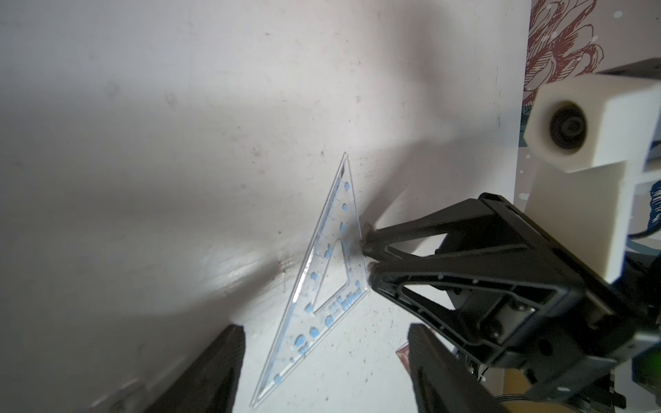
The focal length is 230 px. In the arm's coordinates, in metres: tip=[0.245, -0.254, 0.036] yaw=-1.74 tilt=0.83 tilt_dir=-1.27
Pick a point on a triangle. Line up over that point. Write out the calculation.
Triangle: at (336, 278)
Where the gripper would land: (289, 306)
Gap right in the image ≈ 0.033 m
Gap up in the image ≈ 0.003 m
Image right, in the arm's axes = (cos(yaw), sin(yaw)) = (cos(-1.74), sin(-1.74)) = (-0.168, -0.986)
Image up, in the arm's axes = (-sin(yaw), cos(yaw)) = (0.986, -0.168)
Move = gap right × image right + gap up × image up = 0.033 × (-0.168, -0.986) + 0.003 × (0.986, -0.168) = (-0.003, -0.033) m
Goal = tip + move = (0.245, -0.254) + (-0.003, -0.033) = (0.242, -0.287) m
Length of the move = √((-0.003)² + (-0.033)²) = 0.033 m
Already lined up (within 0.02 m)? 0.033 ≥ 0.02, so no
